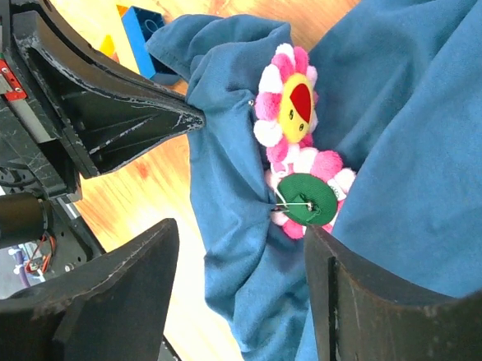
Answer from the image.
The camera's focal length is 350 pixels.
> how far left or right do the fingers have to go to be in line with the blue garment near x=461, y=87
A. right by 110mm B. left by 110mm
A
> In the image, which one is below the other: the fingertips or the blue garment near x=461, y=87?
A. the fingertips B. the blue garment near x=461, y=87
A
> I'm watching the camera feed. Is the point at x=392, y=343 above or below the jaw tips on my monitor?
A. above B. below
B
